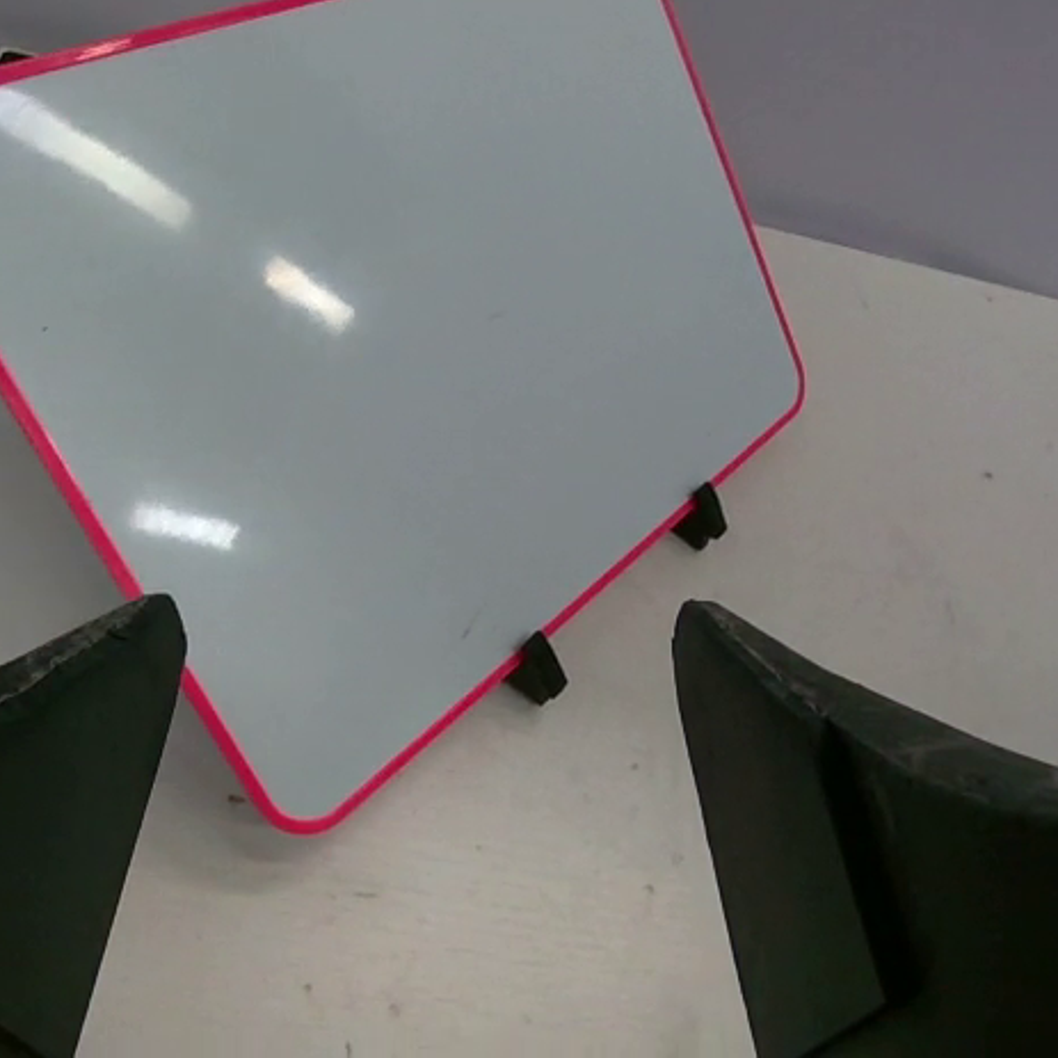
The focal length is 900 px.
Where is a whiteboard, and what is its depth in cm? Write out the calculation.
Pixel: (359, 291)
Opposite edges: (223, 14), (583, 597)
Size in the image = sqrt((583 - 223)^2 + (597 - 14)^2) = 685 px
Physical size: about 29.6 cm
Depth = focal length * physical size / size in the image = 900 * 29.6 / 685 = 38.9 cm
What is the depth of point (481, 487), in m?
0.409
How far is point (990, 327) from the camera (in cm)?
70.4
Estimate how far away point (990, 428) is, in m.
0.634
